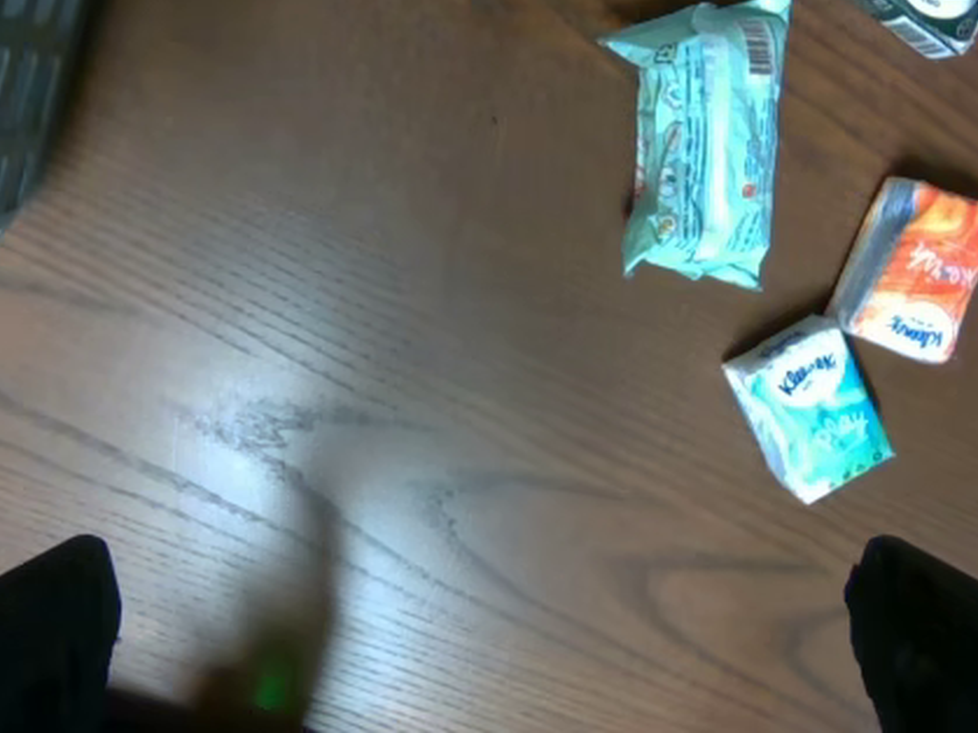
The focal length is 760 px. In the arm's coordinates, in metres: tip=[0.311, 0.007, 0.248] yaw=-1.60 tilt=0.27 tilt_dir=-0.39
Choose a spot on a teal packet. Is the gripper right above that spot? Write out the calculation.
Teal packet: pixel (701, 52)
Going straight down, the gripper lands at: (419, 275)
Gap right in the picture ≈ 0.111 m
Gap up in the picture ≈ 0.095 m
Picture right, in the arm's axes = (cos(yaw), sin(yaw)) = (cos(-1.60), sin(-1.60)) = (-0.029, -1.000)
Picture up, in the arm's axes = (-sin(yaw), cos(yaw)) = (1.000, -0.029)
Move = gap right × picture right + gap up × picture up = 0.111 × (-0.029, -1.000) + 0.095 × (1.000, -0.029) = (0.092, -0.114) m
New position = tip + move = (0.311, 0.007) + (0.092, -0.114) = (0.403, -0.107) m
Length of the move = √(0.092² + (-0.114)²) = 0.146 m
Lined up (within 0.02 m)? 0.146 ≥ 0.02, so no
